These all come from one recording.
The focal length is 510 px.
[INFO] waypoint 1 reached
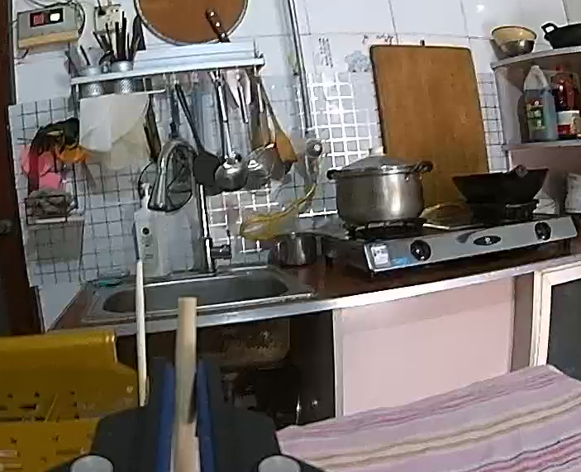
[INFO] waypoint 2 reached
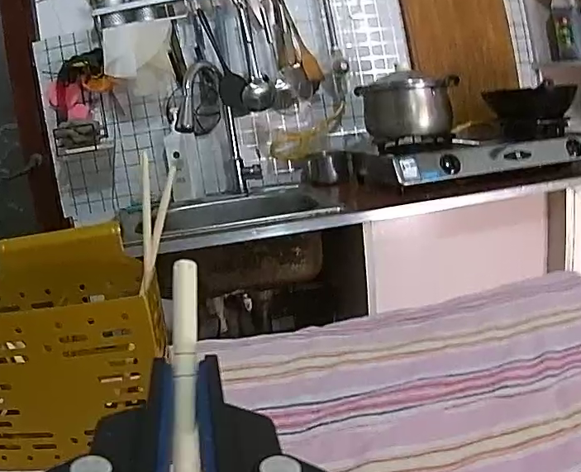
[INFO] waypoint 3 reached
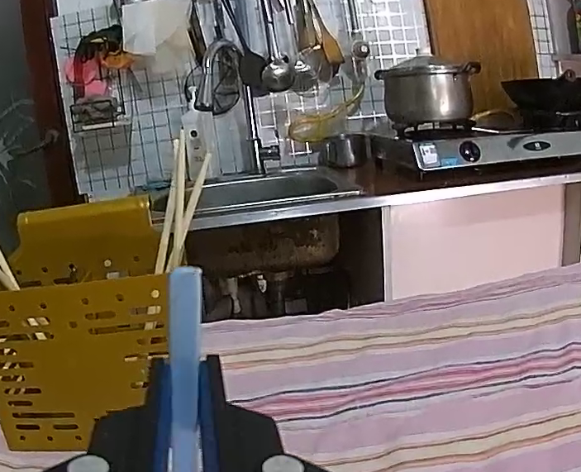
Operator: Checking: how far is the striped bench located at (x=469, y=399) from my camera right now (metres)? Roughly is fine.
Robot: Maybe 0.3 m.
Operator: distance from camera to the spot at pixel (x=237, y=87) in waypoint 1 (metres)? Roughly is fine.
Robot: 1.5 m, roughly.
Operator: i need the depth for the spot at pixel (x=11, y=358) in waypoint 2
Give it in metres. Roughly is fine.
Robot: Its depth is about 0.3 m.
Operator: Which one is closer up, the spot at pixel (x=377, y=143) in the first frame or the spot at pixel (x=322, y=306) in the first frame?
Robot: The nearer one is the spot at pixel (x=322, y=306) in the first frame.
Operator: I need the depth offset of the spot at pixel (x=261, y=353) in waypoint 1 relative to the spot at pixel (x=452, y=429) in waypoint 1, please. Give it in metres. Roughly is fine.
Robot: The spot at pixel (x=261, y=353) in waypoint 1 is farther by 0.7 m.
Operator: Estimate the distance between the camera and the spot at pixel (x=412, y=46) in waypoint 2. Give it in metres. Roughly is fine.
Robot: Close to 1.6 m.
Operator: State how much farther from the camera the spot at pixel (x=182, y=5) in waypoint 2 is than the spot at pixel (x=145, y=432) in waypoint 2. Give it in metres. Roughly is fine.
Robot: The spot at pixel (x=182, y=5) in waypoint 2 sits 1.3 m further back.
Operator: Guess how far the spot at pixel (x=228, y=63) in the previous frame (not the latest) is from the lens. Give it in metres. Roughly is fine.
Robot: It's 1.4 m away.
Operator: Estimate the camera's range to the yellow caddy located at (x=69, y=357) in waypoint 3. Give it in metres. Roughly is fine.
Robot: Looks like 0.3 m.
